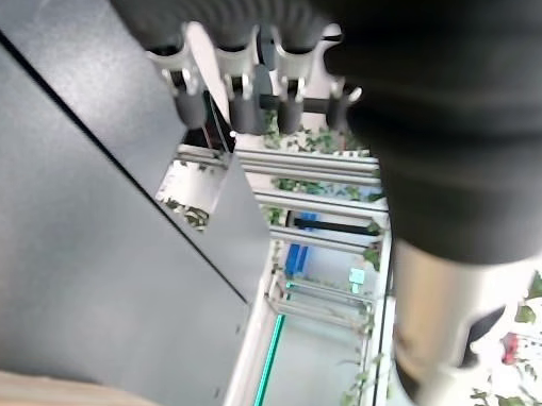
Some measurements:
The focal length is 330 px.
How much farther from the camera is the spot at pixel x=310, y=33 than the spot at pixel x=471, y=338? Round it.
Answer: 2 cm
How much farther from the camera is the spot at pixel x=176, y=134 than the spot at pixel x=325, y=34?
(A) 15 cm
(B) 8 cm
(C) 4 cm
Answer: A
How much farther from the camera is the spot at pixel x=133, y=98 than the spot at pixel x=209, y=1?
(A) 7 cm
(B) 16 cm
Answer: B
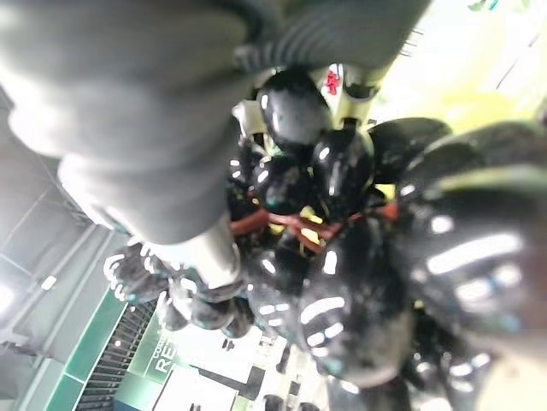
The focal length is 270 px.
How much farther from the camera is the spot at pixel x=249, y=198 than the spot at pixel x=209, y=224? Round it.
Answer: 3 cm
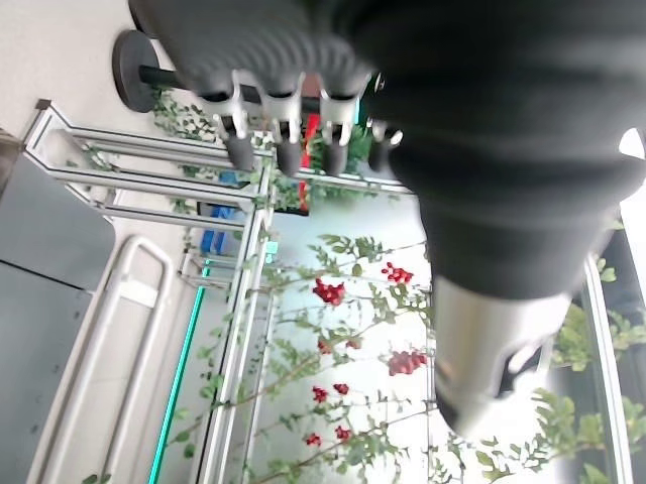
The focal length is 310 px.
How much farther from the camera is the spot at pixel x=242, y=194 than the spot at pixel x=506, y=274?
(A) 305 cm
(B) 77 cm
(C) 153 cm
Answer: B
